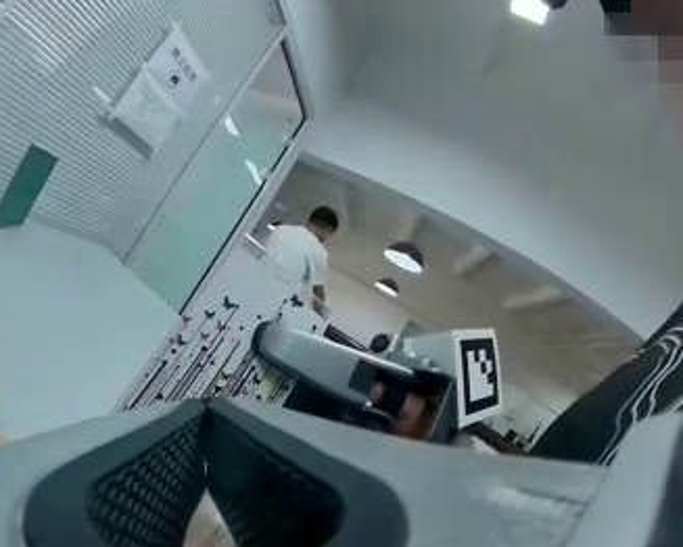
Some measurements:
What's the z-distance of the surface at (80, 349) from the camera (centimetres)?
approximately 42.2cm
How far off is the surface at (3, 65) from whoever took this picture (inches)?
approximately 16.8in
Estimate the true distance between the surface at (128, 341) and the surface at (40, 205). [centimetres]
approximately 74.2cm
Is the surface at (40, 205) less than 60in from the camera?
yes
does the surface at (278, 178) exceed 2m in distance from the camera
yes
